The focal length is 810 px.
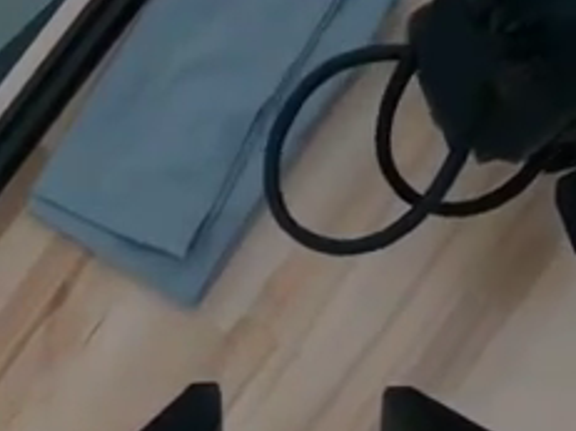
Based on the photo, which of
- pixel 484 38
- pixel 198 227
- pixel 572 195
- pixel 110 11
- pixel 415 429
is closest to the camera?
pixel 415 429

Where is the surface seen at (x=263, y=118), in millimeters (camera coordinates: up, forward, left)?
(53, 456, 15)

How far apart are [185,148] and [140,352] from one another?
0.381 feet

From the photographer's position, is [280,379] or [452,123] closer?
[452,123]

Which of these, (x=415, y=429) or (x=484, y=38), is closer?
(x=415, y=429)

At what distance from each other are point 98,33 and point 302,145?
0.439ft

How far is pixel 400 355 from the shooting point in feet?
1.444

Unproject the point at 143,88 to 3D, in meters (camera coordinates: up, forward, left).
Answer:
(0.072, 0.463, 0.083)

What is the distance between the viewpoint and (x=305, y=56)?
46.5 cm

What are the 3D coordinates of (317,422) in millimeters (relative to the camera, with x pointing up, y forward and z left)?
(-112, 432, -15)

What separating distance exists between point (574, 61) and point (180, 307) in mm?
263

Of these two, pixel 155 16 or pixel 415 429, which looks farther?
pixel 155 16

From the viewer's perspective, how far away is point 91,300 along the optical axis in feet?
1.461

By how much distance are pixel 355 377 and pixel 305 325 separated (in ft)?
0.129

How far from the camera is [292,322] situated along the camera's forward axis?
444mm

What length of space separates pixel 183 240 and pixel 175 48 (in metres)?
0.115

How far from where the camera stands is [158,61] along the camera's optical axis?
1.533ft

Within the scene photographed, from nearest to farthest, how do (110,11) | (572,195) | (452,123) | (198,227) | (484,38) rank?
(484,38), (452,123), (572,195), (198,227), (110,11)

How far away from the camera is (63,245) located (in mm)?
452

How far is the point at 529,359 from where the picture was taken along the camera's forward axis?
0.440 meters

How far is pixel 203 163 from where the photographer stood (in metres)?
0.448

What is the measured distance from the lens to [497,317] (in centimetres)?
44.5

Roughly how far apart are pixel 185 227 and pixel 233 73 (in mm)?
93
